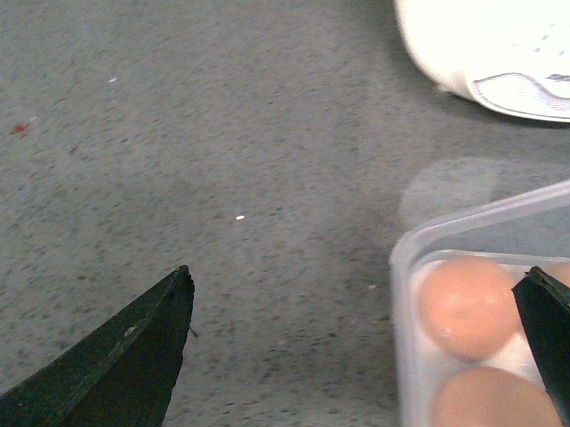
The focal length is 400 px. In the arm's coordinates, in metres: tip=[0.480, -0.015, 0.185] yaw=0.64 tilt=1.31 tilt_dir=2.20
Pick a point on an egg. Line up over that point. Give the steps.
Egg: at (467, 311)
Where the gripper would land: (324, 420)
Offset right in the image ≈ 0.053 m
Offset up in the image ≈ 0.023 m
Image right, in the arm's axes = (cos(yaw), sin(yaw)) = (cos(0.64), sin(0.64)) = (0.802, 0.597)
Image up, in the arm's axes = (-sin(yaw), cos(yaw)) = (-0.597, 0.802)
Move = offset right × image right + offset up × image up = 0.053 × (0.802, 0.597) + 0.023 × (-0.597, 0.802) = (0.029, 0.050) m
Goal = tip + move = (0.480, -0.015) + (0.029, 0.050) = (0.509, 0.035) m
Distance to move = √(0.029² + 0.050²) = 0.058 m
Lined up before moving (within 0.02 m)? 0.058 ≥ 0.02, so no
